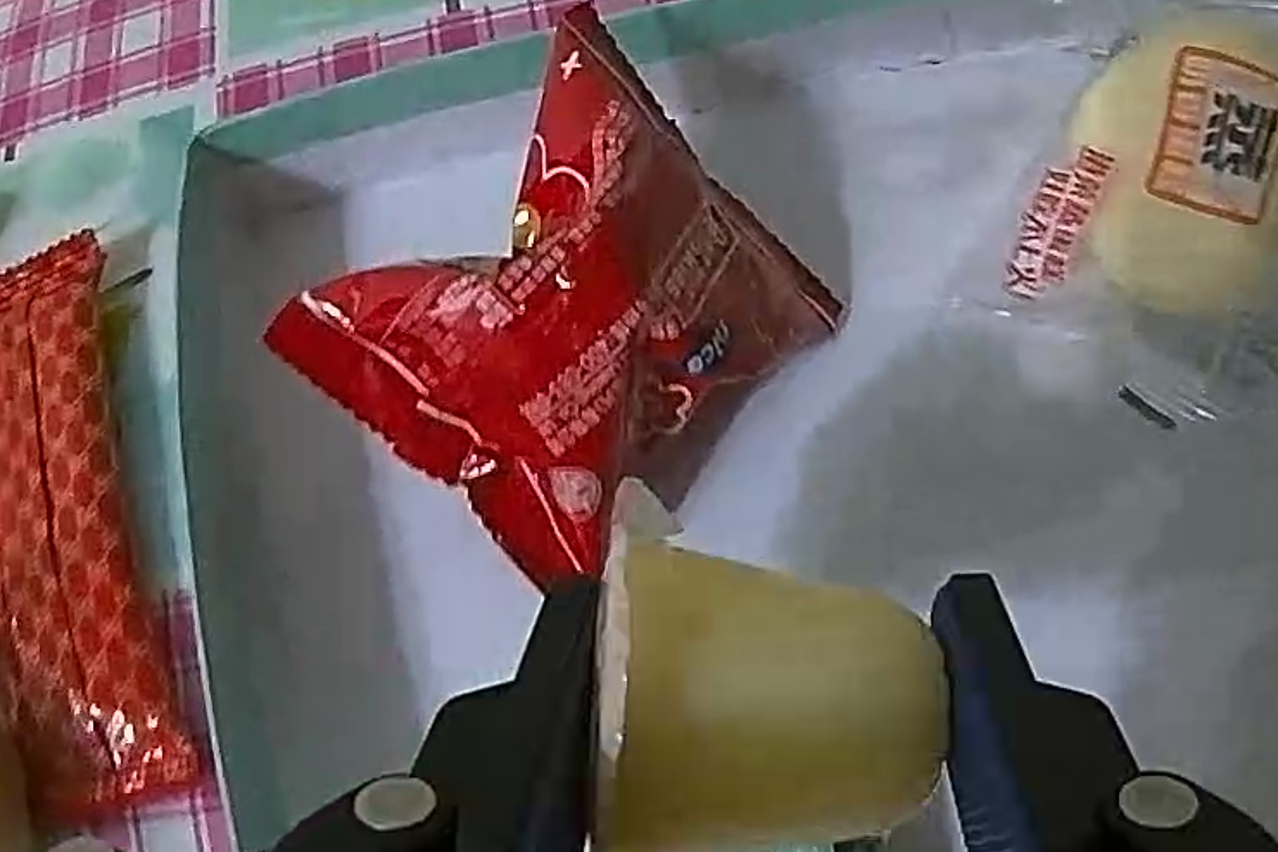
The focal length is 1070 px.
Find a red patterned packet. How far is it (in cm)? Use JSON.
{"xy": [589, 358], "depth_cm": 14.9}
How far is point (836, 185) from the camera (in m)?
0.216
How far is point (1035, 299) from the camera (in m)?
0.206
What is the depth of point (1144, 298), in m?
0.185
